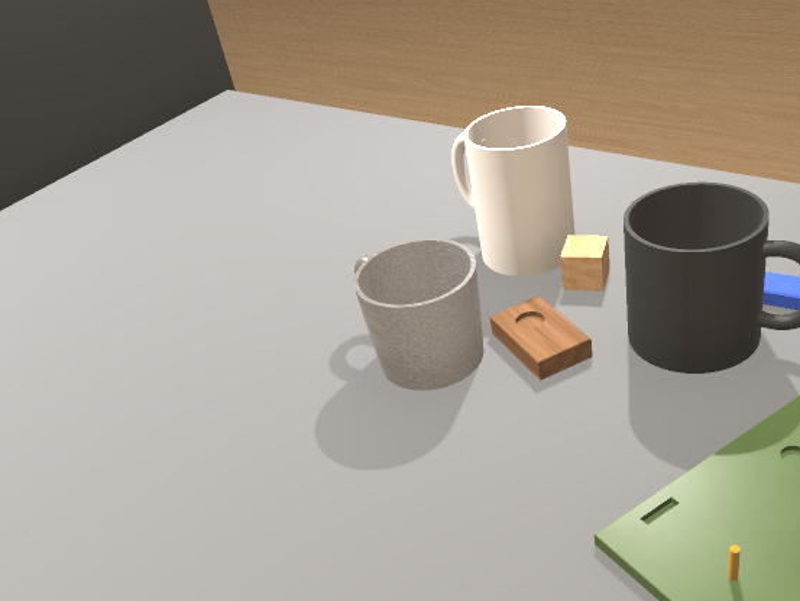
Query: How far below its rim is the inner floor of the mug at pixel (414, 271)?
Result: 3 inches
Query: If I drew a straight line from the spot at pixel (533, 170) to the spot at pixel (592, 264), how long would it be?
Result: 3 inches
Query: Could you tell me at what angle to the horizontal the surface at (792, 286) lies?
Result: 1°
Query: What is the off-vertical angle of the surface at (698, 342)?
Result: 0°
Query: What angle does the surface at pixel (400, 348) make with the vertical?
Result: 4°
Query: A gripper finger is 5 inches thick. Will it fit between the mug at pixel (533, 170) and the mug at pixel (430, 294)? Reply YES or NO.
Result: NO
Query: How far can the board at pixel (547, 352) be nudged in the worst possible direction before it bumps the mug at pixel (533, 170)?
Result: 2 inches
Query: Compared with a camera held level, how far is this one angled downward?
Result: 34°
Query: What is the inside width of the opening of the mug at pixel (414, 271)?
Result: 3 inches
